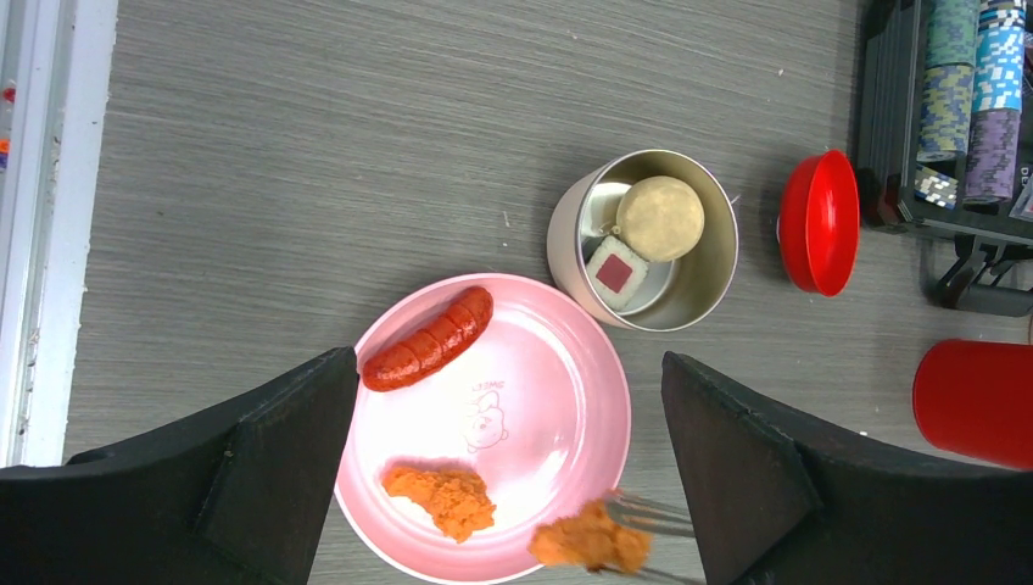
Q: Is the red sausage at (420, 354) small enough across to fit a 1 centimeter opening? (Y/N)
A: N
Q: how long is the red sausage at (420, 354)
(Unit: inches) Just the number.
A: 3.6
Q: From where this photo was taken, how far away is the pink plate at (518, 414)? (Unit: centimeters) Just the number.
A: 36.4
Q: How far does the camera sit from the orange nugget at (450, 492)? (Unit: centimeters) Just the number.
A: 32.3
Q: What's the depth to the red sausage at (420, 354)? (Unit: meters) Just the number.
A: 0.321
